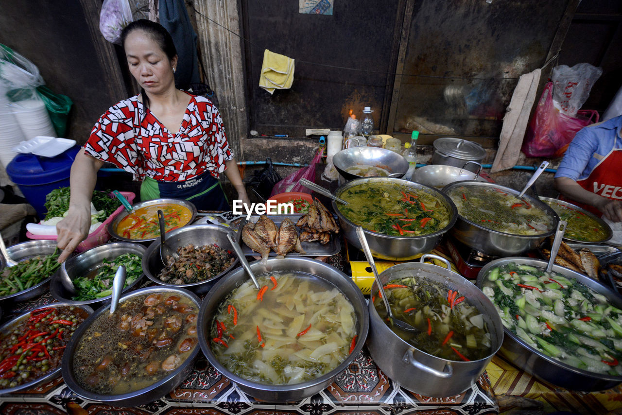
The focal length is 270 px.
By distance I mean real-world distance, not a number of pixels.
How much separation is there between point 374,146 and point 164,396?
3.49m

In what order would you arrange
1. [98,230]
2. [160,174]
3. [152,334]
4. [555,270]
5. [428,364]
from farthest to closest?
[160,174] > [98,230] > [555,270] > [152,334] > [428,364]

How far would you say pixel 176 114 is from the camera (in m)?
3.11

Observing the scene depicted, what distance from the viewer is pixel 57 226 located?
6.68 feet

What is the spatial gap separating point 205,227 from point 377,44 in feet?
16.0

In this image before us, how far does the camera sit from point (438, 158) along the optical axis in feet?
13.3

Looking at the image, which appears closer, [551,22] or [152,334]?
[152,334]

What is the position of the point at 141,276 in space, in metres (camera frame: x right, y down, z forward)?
(-1.27, 0.52, 1.99)

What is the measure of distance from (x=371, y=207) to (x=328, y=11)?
14.4 ft

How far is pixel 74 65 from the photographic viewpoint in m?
4.99

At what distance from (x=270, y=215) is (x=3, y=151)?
17.8 ft

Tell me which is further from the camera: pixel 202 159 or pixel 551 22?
pixel 551 22

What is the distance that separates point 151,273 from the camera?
2.04m

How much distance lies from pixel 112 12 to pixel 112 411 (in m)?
5.20

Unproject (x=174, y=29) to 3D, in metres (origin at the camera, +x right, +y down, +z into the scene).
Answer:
(-2.16, -2.82, 4.21)

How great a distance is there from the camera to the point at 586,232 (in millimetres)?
2469

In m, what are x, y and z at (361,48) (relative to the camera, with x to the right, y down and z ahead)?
(1.00, -3.12, 5.20)

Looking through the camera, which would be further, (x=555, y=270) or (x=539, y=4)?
(x=539, y=4)

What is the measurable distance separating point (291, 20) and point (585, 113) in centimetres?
607

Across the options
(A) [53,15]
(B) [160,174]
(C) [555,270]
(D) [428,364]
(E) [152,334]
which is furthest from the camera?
(A) [53,15]

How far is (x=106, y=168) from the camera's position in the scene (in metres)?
5.61

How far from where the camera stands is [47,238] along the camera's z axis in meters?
2.49

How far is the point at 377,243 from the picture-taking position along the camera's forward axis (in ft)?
6.11
